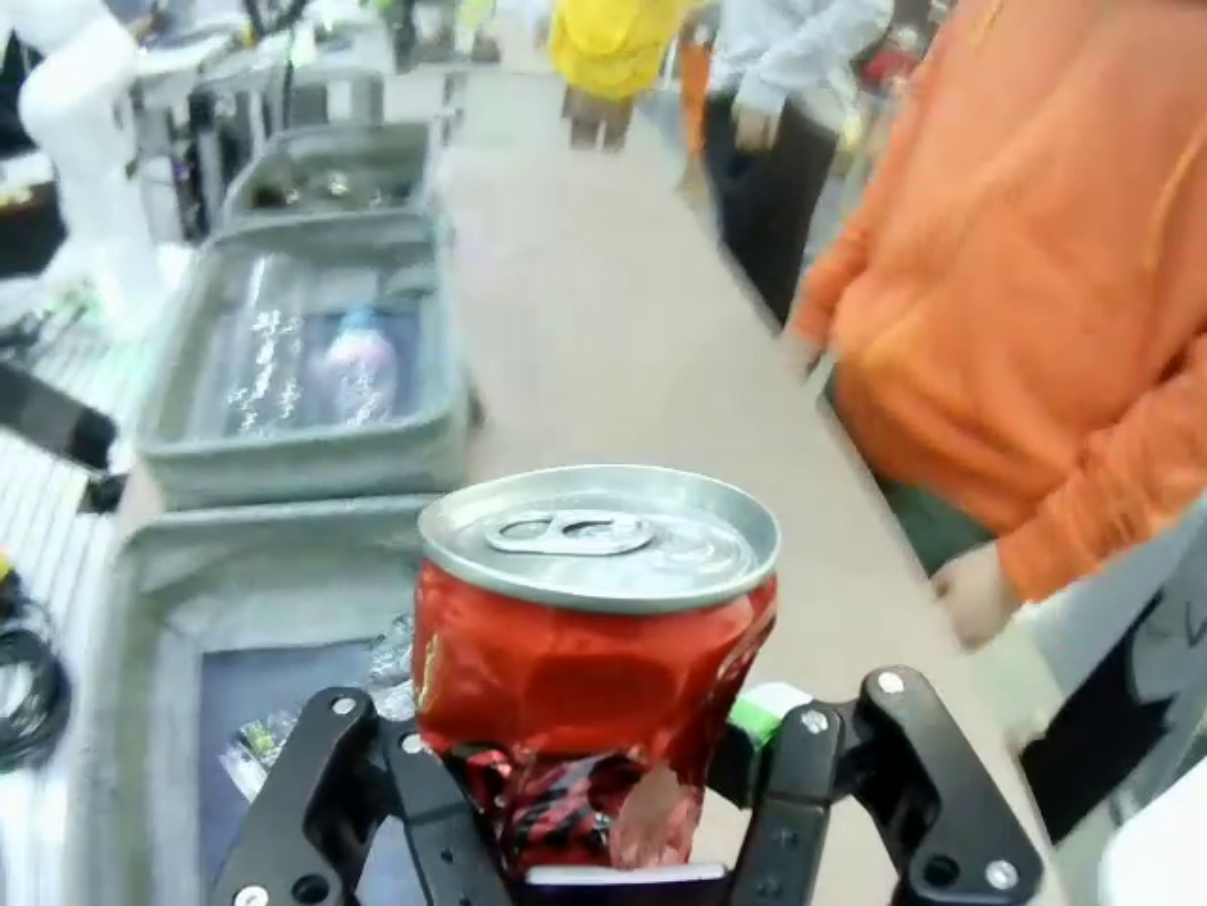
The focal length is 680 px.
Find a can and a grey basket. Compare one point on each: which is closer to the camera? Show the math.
Can: at (596, 599), depth: about 10.0 cm
Grey basket: at (404, 453), depth: about 39.6 cm
Comparison: 10.0 < 39.6
Answer: can
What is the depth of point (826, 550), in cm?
48.3
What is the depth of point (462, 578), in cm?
10.7
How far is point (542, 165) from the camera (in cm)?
94.5
